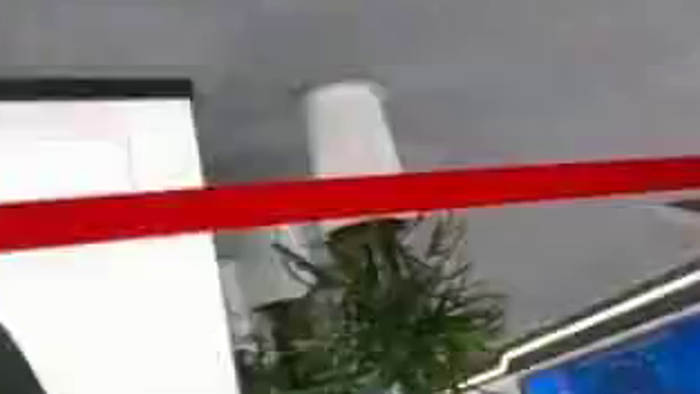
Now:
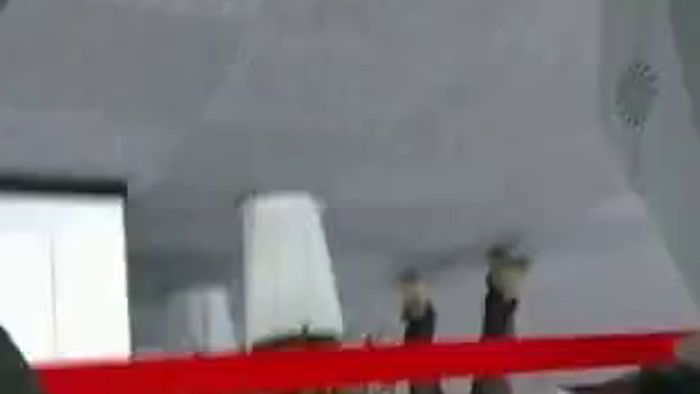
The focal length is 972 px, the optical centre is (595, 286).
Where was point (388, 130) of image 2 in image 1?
[444, 6]
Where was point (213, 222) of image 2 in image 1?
[279, 118]
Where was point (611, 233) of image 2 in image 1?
[668, 109]
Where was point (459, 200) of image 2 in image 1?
[517, 80]
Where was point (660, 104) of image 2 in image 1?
out of view
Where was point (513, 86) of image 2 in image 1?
out of view
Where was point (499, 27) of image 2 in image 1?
out of view
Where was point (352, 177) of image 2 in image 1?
[410, 61]
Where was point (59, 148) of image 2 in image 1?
[126, 46]
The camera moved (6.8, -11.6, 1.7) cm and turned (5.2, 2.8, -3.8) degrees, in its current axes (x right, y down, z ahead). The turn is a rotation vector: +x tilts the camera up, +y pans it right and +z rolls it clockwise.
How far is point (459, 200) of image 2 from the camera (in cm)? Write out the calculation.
Match in image 1: (517, 80)
Lens distortion: small
With the camera's turn undone = (517, 80) rotated by (-5.2, -2.8, 3.8) degrees = (481, 164)
Parallax in y = 164 − 200 = -36 px
Pixels from centre = 164 − 286 = -122 px
Depth = (focal length × move down − pixels from centre × move ahead) / parallax = (972 × (-11.6) − (-122) × 1.7) / (-36) = (-11275.2 − (-207.4)) / (-36) = -11067.8 / (-36) = 307.4 cm
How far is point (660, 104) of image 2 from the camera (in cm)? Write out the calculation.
Match in image 1: out of view, so can't triangulate
Depth by eye ≈ 128.3 cm
